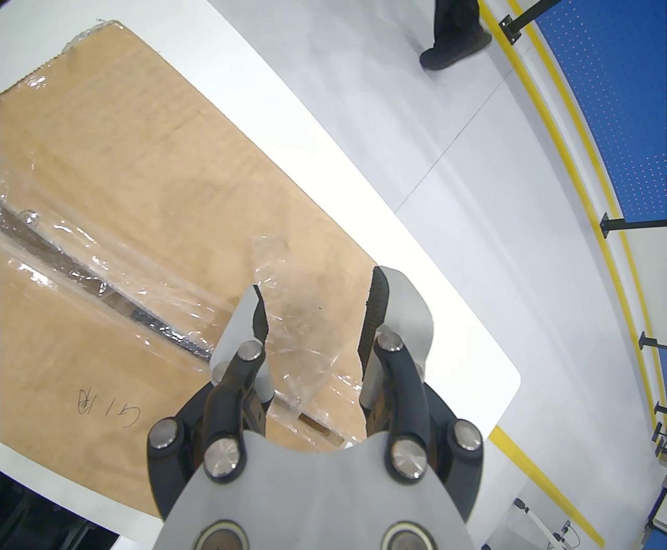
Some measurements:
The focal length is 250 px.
If you stretched a string from the surface at (387, 23) straight to the surface at (183, 188), how long would it be? Roughly is fine.
143 cm
whether the surface at (570, 86) is farther from the viewer than the surface at (387, 23)
True or false?
true
Compare the depth of the surface at (410, 119) and the surface at (571, 497). Which is farther?
the surface at (571, 497)
Please tell me the depth of the surface at (160, 367) as seen from the camera. Roughly is fine.
15 cm
Depth to the surface at (145, 218), please. Roughly is fine.
14 cm
how far away is the surface at (570, 86) from the surface at (571, 497)
Roughly is fine.
292 cm
Tell me the distance from the viewpoint to the surface at (183, 188). Roughly is fine.
15 cm
